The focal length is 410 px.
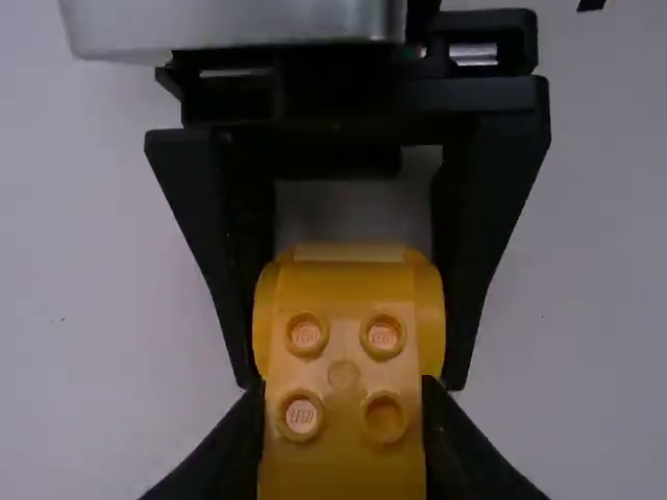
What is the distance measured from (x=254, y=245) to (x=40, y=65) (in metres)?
0.175

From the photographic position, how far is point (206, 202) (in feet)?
0.341

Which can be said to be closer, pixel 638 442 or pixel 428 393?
pixel 428 393

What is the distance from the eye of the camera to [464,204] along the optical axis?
0.100m

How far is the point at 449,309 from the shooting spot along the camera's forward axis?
111mm

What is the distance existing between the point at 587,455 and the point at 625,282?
6.2 cm

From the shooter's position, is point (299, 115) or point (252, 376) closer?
point (299, 115)

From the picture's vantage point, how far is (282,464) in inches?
3.05

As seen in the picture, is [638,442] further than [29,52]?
No

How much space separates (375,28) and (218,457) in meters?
0.070

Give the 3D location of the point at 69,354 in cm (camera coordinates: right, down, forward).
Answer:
(-9.7, 3.6, 14.3)

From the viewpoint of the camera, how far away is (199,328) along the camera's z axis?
14.5cm

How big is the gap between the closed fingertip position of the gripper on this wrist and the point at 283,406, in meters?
0.018

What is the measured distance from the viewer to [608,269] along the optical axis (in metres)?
0.148

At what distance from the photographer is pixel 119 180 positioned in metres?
0.174

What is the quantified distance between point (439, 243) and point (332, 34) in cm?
8.7

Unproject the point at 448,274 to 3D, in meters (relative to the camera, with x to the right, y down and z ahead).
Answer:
(0.029, 0.006, 0.113)

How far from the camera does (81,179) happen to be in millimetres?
175

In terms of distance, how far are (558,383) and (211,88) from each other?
0.138 metres

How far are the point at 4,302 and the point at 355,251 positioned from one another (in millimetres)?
139

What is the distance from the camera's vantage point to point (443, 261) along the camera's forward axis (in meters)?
0.123

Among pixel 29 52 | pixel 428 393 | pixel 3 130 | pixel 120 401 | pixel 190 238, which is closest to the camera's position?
pixel 428 393

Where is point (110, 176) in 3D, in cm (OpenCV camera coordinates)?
(-10.0, -3.4, 17.5)

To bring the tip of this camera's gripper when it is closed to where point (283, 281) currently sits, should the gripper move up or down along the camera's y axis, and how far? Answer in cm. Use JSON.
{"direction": "up", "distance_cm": 2.8}

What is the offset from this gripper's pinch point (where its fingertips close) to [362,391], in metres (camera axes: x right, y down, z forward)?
(0.004, -0.006, -0.010)

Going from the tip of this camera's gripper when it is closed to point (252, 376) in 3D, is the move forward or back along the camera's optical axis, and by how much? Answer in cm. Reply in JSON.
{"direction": "forward", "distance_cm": 2.7}

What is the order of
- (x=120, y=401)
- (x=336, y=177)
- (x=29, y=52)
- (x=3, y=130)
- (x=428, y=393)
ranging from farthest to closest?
(x=29, y=52), (x=3, y=130), (x=336, y=177), (x=120, y=401), (x=428, y=393)
